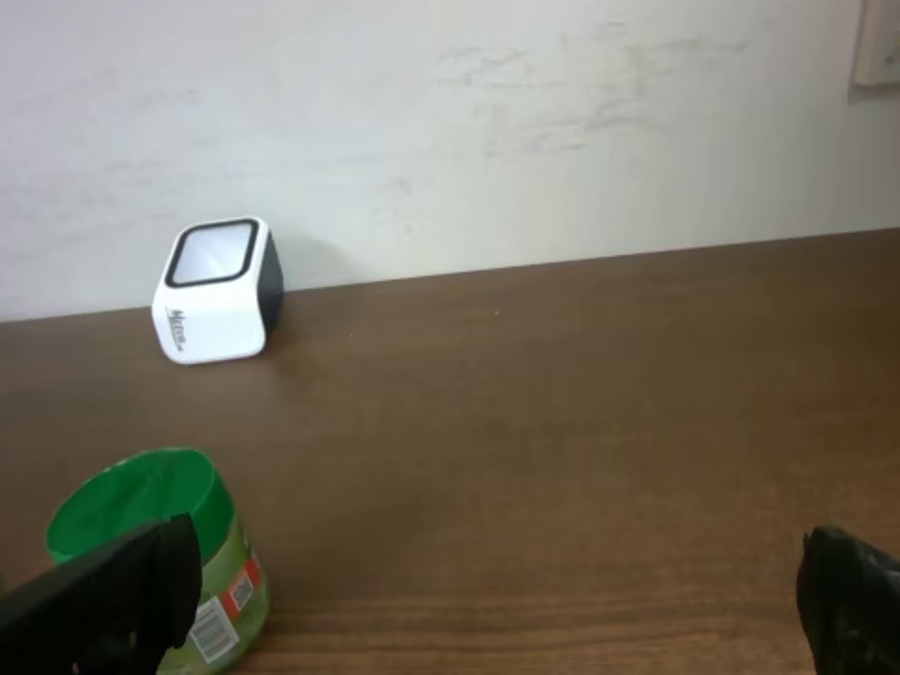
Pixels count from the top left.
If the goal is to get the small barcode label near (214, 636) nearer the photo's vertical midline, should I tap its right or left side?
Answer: Left
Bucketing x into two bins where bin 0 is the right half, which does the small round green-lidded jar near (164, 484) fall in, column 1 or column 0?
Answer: Column 1
